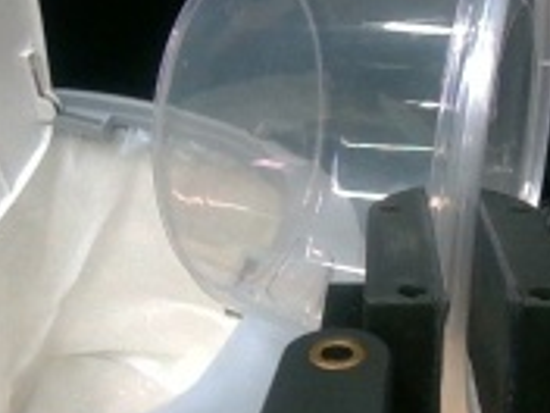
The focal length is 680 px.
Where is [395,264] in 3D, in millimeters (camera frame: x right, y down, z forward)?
(16, 7, 86)

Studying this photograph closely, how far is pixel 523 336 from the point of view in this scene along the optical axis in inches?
2.90

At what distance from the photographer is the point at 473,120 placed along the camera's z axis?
100 millimetres

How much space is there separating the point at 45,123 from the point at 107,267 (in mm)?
97

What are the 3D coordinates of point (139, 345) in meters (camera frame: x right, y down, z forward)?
(-0.082, 0.086, 0.435)

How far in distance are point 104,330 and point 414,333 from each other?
0.38 meters

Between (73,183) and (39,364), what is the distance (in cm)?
11.5

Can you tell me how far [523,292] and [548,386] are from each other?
0.44 inches

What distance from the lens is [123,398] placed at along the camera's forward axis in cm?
42.0

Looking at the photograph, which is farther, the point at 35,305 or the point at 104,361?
the point at 104,361

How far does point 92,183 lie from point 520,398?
0.32 metres

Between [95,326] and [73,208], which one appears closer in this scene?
[73,208]

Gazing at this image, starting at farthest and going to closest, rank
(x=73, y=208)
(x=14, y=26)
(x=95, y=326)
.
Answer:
(x=95, y=326) > (x=73, y=208) > (x=14, y=26)

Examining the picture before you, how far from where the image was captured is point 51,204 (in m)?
0.37

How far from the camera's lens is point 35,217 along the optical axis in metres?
0.36

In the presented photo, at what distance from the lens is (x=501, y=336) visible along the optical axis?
0.08 meters

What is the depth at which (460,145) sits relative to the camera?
100 mm

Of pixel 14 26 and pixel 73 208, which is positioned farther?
pixel 73 208

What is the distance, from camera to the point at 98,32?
4.488 feet

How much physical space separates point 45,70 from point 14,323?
0.431ft

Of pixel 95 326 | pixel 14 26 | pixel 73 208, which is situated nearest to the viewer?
pixel 14 26

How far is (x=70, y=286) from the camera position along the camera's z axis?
40.7 centimetres

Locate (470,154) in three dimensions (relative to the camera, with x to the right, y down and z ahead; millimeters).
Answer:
(30, -8, 100)
